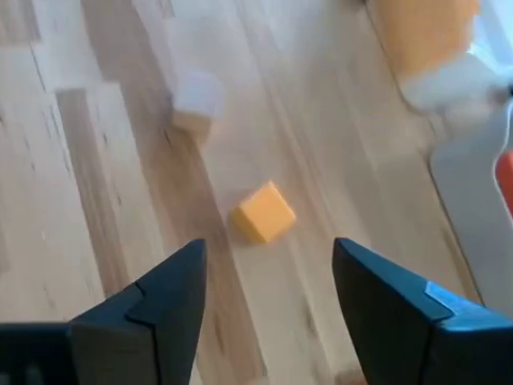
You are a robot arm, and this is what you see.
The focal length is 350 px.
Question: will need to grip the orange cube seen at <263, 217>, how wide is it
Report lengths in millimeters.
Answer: 37

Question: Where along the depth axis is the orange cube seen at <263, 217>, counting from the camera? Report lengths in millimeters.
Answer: 229

